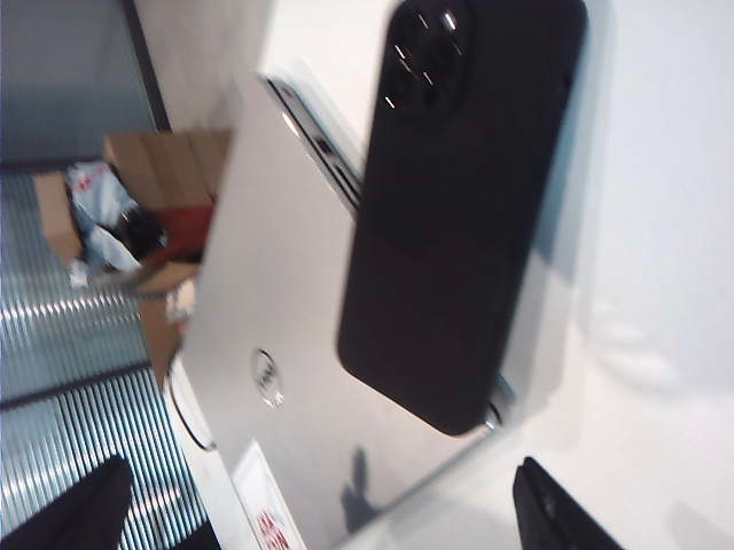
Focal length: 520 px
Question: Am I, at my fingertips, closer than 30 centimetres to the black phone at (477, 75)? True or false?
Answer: true

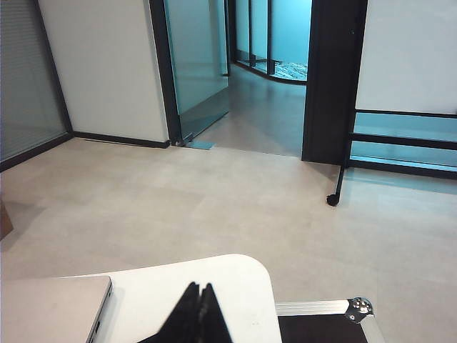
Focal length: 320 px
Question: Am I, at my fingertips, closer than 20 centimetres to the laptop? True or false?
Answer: false

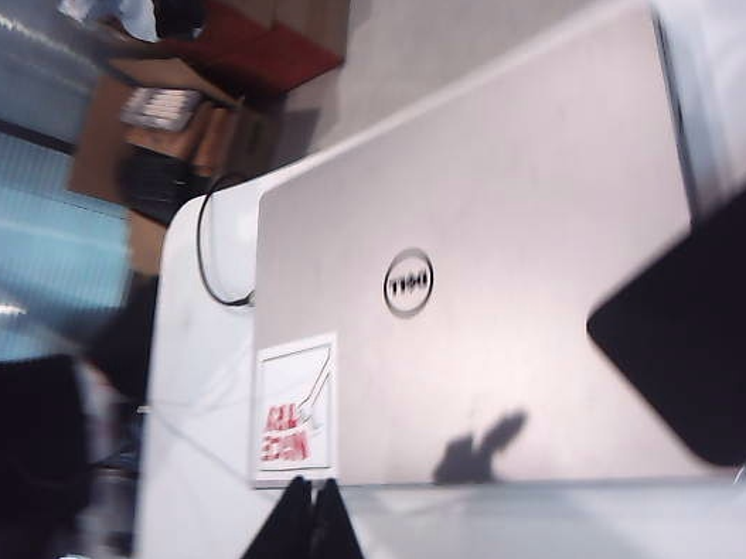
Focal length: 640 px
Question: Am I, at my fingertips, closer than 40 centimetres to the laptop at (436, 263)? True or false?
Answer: true

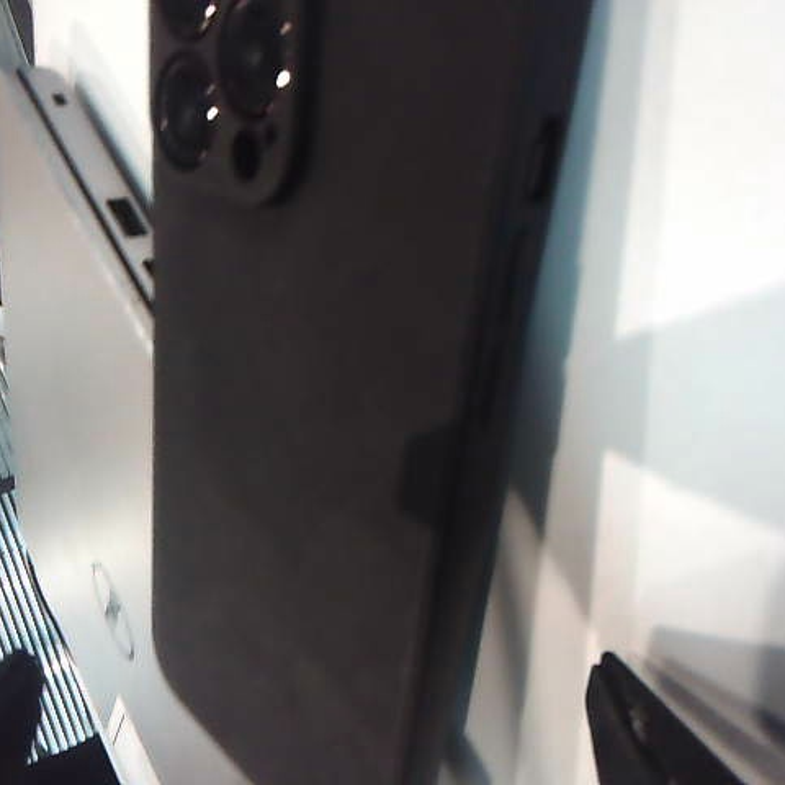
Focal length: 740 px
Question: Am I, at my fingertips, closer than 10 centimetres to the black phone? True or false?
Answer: true

